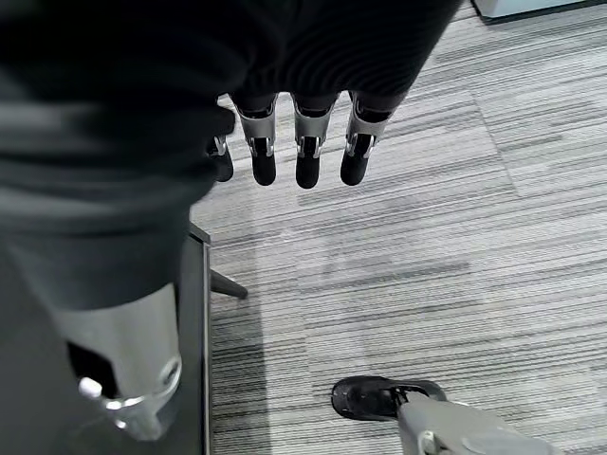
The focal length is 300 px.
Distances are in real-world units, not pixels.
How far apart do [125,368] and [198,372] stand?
11.39 inches

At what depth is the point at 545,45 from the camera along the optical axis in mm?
691

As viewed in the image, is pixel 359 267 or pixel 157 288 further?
pixel 359 267

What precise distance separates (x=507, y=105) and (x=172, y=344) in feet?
2.736

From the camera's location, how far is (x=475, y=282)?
1.815 ft

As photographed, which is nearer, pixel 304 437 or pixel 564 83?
pixel 304 437

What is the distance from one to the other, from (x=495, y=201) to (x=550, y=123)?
0.222 m

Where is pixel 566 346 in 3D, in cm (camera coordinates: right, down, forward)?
(45.8, 17.2, 49.5)

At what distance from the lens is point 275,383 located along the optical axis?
57.2cm

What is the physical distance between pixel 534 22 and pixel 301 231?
2.503 ft

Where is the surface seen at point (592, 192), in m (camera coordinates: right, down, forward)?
(0.575, -0.093, 0.566)

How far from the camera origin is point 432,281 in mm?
568

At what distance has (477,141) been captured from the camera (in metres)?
0.641

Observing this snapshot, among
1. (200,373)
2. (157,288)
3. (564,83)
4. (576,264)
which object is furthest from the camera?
(564,83)

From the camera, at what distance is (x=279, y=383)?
57.1 centimetres

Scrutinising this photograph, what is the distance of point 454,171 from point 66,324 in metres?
0.708

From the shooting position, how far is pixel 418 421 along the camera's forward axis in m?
0.303

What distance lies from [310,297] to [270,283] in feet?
0.292

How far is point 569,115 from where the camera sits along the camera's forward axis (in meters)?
0.627

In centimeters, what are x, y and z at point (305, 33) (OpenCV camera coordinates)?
(0.4, -4.6, 6.7)

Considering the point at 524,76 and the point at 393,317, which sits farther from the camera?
the point at 524,76

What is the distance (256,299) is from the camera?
62.9 cm

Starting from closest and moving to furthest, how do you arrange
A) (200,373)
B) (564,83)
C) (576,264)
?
(200,373), (576,264), (564,83)
